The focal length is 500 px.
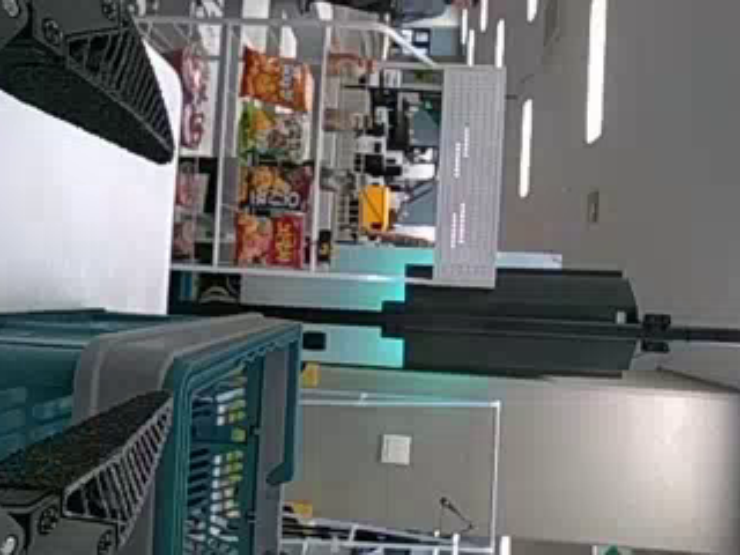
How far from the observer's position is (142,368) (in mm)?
242

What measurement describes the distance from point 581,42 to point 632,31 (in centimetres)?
99.1

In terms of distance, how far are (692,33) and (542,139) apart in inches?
93.00

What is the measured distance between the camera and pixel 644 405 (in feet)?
7.25

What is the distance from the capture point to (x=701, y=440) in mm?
2181

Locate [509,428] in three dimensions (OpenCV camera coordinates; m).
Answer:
(0.628, 0.680, 2.249)

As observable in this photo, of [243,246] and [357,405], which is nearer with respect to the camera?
[243,246]

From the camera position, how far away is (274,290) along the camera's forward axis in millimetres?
2384

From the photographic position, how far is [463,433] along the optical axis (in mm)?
2260

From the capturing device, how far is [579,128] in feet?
14.88

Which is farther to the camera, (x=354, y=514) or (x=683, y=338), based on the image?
(x=354, y=514)

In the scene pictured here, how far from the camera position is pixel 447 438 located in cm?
226.5

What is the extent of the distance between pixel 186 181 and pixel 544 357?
128.4 cm

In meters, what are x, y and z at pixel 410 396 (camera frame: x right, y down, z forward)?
(0.182, 0.537, 2.262)

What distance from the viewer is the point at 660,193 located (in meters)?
3.18

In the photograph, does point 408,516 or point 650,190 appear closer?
point 408,516

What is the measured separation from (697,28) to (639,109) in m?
0.61

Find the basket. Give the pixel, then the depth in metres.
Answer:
(280, 382), 0.549 metres
